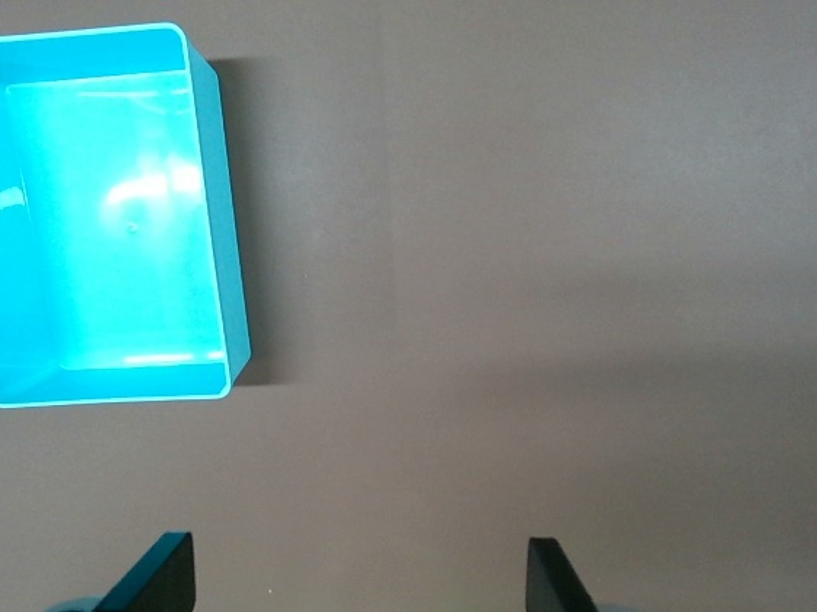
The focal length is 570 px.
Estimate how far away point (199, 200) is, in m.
0.59
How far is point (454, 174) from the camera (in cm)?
57.1
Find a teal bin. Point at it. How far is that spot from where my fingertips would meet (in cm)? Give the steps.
Where the fingertips would meet: pixel (361, 569), depth ~ 16.4 cm
Teal bin: pixel (76, 142), depth ~ 57.8 cm
Forward = object depth - fingertip depth = 57.8 - 16.4 = 41.4 cm
Right of the fingertips ~ -32.0 cm
Down from the fingertips ~ -28.3 cm
Distance = sqrt(forward**2 + right**2 + down**2) = sqrt(41.4**2 + (-32.0)**2 + (-28.3)**2) = 59.5 cm
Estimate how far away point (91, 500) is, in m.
0.67
